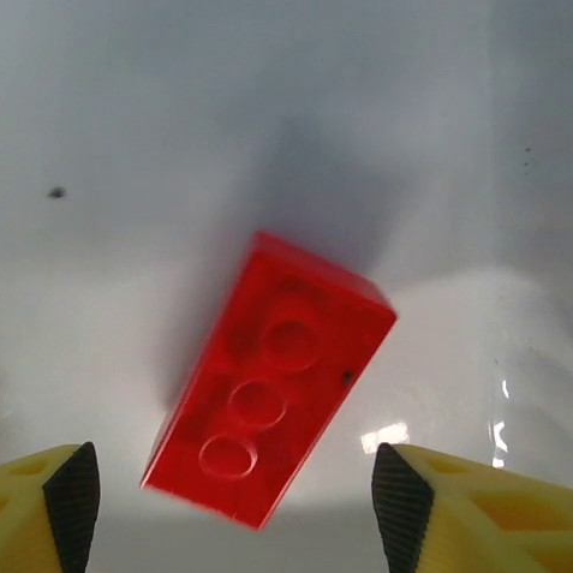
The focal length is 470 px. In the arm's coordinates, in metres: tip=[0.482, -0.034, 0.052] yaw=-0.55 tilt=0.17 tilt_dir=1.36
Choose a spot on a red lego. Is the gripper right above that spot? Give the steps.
Red lego: at (269, 378)
Spot straight below the gripper: (238, 432)
Offset right in the picture: about 0.006 m
Offset up in the picture: about 0.014 m
Picture right, in the arm's axes = (cos(yaw), sin(yaw)) = (cos(-0.55), sin(-0.55)) = (0.853, -0.523)
Picture up, in the arm's axes = (-sin(yaw), cos(yaw)) = (0.523, 0.853)
Move = offset right * picture right + offset up * picture up = 0.006 * (0.853, -0.523) + 0.014 * (0.523, 0.853) = (0.012, 0.009) m
New position = tip + move = (0.482, -0.034) + (0.012, 0.009) = (0.494, -0.025) m
Length of the move = sqrt(0.012^2 + 0.009^2) = 0.015 m
Lined up (within 0.02 m)? 0.015 < 0.02, so yes
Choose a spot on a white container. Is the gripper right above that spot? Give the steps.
White container: at (23, 144)
Spot straight below the gripper: (238, 432)
Offset right in the picture: about -0.052 m
Offset up in the picture: about 0.062 m
Picture right, in the arm's axes = (cos(yaw), sin(yaw)) = (cos(-0.55), sin(-0.55)) = (0.853, -0.523)
Picture up, in the arm's axes = (-sin(yaw), cos(yaw)) = (0.523, 0.853)
Move = offset right * picture right + offset up * picture up = -0.052 * (0.853, -0.523) + 0.062 * (0.523, 0.853) = (-0.012, 0.080) m
New position = tip + move = (0.482, -0.034) + (-0.012, 0.080) = (0.470, 0.046) m
Length of the move = sqrt((-0.012)^2 + 0.080^2) = 0.081 m
Lined up (within 0.02 m)? 0.081 >= 0.02, so no
